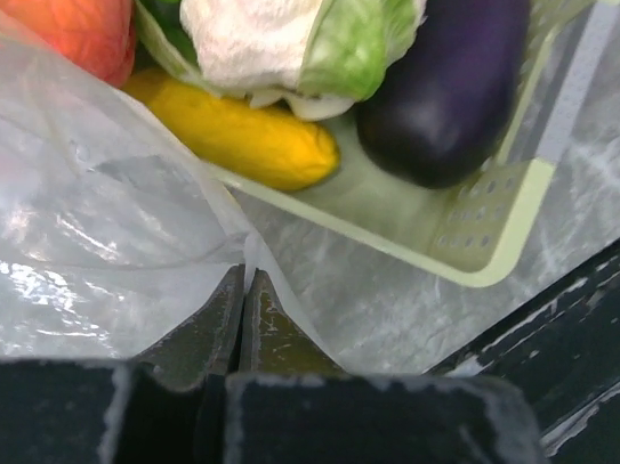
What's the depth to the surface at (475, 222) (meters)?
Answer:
Around 0.251 m
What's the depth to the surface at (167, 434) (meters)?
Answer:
Around 0.047 m
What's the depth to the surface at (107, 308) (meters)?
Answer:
Around 0.150 m
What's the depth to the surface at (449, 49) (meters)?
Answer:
Around 0.236 m
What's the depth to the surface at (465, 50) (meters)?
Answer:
Around 0.236 m
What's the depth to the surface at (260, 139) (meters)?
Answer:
Around 0.247 m
